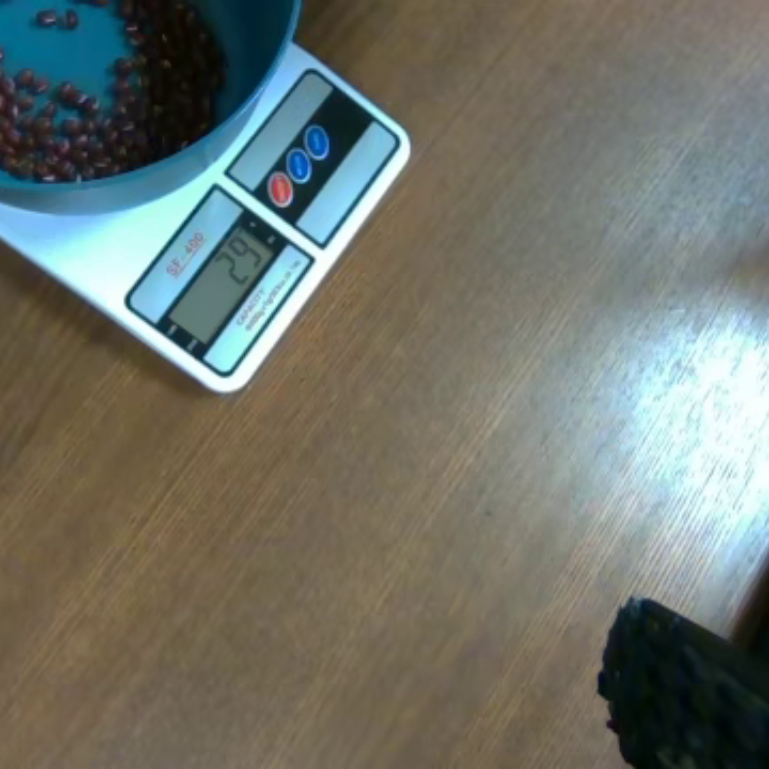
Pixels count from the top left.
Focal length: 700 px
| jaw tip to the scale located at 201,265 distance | 22.8cm |
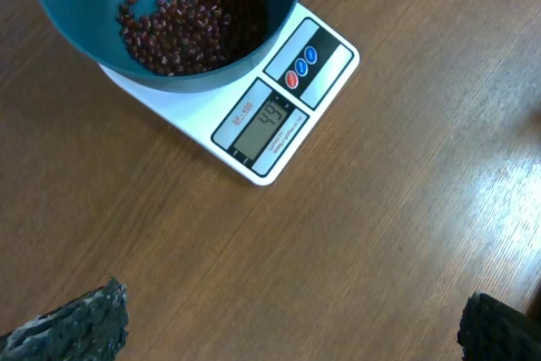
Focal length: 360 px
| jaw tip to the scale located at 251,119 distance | 22.7cm |
